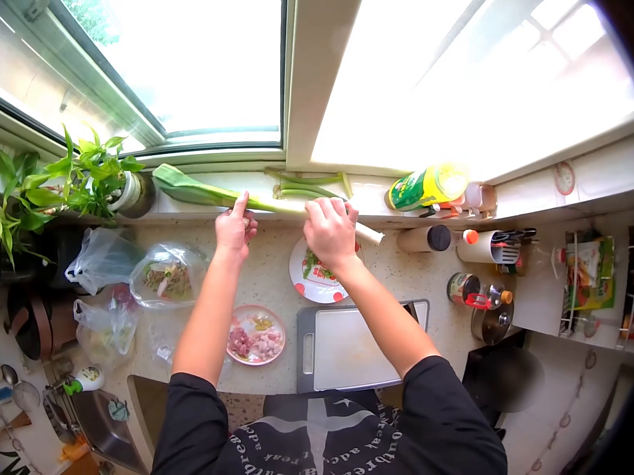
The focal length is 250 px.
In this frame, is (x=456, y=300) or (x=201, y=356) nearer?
(x=201, y=356)

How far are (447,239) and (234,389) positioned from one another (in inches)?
28.98

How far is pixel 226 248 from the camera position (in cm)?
42.1

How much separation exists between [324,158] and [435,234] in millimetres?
318

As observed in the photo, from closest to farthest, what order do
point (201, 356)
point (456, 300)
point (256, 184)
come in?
point (201, 356)
point (256, 184)
point (456, 300)

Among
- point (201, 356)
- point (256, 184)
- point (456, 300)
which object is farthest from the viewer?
point (456, 300)

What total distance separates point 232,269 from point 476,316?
0.839 metres

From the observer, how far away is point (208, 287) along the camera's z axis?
1.280 ft

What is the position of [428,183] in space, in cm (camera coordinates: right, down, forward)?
(18.4, -8.6, 36.6)

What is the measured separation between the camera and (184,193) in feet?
1.480

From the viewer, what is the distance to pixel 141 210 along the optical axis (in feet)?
1.457

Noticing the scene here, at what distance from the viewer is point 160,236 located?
2.104 ft

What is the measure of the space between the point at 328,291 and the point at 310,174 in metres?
0.316

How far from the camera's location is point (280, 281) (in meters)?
0.680

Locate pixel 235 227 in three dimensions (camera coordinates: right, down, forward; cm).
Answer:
(-14.9, -1.8, 43.5)

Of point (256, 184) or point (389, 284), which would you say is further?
point (389, 284)

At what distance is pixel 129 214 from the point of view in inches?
16.84

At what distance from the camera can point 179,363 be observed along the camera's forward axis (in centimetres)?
32.0

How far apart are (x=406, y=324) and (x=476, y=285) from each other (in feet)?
1.432

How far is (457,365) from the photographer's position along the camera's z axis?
2.395ft

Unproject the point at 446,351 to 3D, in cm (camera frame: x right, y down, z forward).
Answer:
(49.0, 41.8, 74.4)

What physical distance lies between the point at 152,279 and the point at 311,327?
446mm
